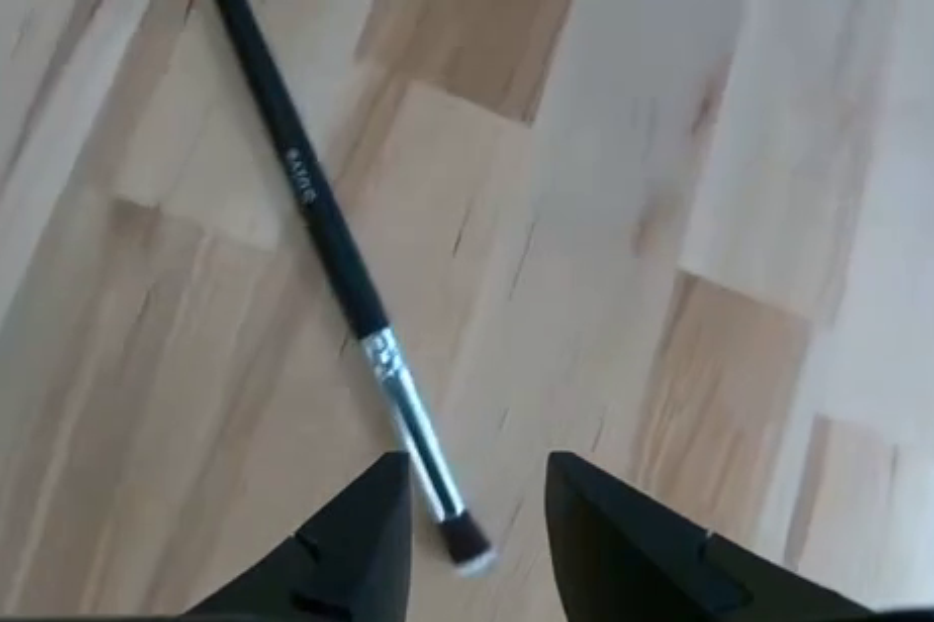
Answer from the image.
Q: Move the end effector until it points at the makeup brush near 470,552 — how far in each direction, sideways and vertical? Report lengths in inches. Use a full sentence.
A: The end effector points straight at the makeup brush near 470,552 after shifting 0 inches to the left and 1 inch down.
Q: Is the target, the silver ferrule near 381,346, left or right of where the fingers are? Use a full sentence.
A: From the hand's current position, the silver ferrule near 381,346 is to the left.
Q: How far off is the silver ferrule near 381,346 from whoever took this picture? Report lengths in inches. Use a full sentence.
A: The silver ferrule near 381,346 lies at roughly 5 inches from the camera.
Q: Looking at this photo, what's the depth of the makeup brush near 470,552? Report lengths in inches. Use a full sentence.
A: Measured from the camera, the makeup brush near 470,552 is 5 inches away.
